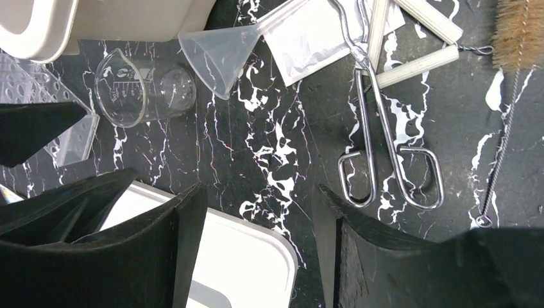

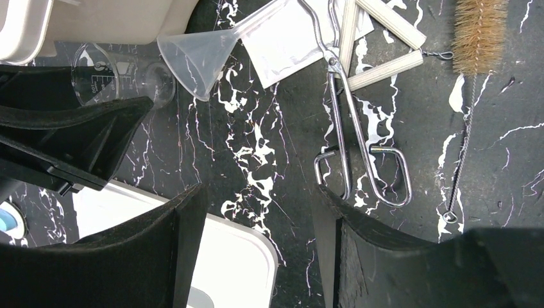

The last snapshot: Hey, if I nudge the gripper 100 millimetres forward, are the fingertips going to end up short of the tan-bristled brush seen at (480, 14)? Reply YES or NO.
NO.
